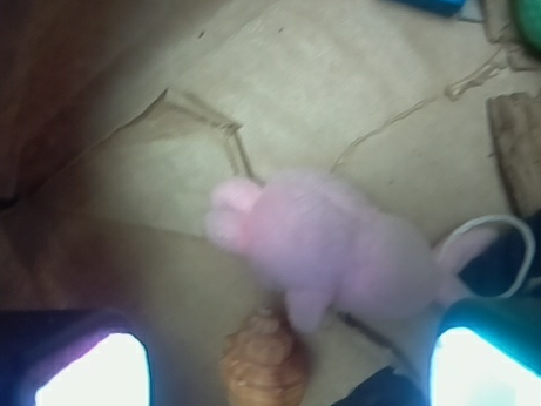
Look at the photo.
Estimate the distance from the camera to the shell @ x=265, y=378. 12.4 centimeters.
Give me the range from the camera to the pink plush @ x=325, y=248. 11.8 centimeters.
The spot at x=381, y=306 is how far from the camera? 12.0 centimeters.
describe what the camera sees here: A blurry close-up of a pink plush toy lying on crumpled brown paper or cardboard, with an orange-brown spiral shell, a piece of wood and a few partly visible items around it, and two brightly lit gripper fingers at the bottom corners.
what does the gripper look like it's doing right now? It looks like it's reaching in to pick up an item from the clutter, probably the pink plush.
